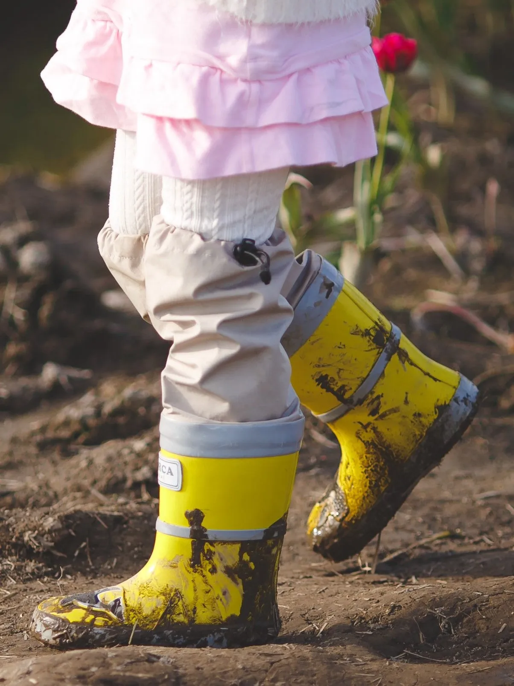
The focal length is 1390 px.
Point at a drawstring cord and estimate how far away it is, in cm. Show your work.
Position in the image: (253, 258)
Edges: (238, 243), (270, 282)
Size in the image = √((270 − 238)² + (282 − 243)²) = 50 px
True size ≈ 3.3 cm
Distance = focal length × true size / size in the image = 1390 × 3.3 / 50 = 91.7 cm
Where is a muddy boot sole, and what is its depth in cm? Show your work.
Position in the image: (136, 636)
Edges: (29, 630), (276, 636)
Size in the image = √((276 − 29)² + (636 − 630)²) = 247 px
True size ≈ 16.6 cm
Distance = focal length × true size / size in the image = 1390 × 16.6 / 247 = 93.4 cm
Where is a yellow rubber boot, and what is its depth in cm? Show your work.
Position in the image: (367, 405)
Edges: (326, 262), (386, 523)
Size in the image = √((386 − 326)² + (523 − 262)²) = 268 px
True size ≈ 20.5 cm
Distance = focal length × true size / size in the image = 1390 × 20.5 / 268 = 106.3 cm
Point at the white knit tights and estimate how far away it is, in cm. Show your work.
Position in the image: (192, 200)
Edges: (110, 190), (277, 210)
Size in the image = √((277 − 110)² + (210 − 190)²) = 168 px
True size ≈ 11.1 cm
Distance = focal length × true size / size in the image = 1390 × 11.1 / 168 = 91.8 cm
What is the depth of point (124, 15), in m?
0.905
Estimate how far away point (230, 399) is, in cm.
91.5
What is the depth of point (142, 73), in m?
0.884
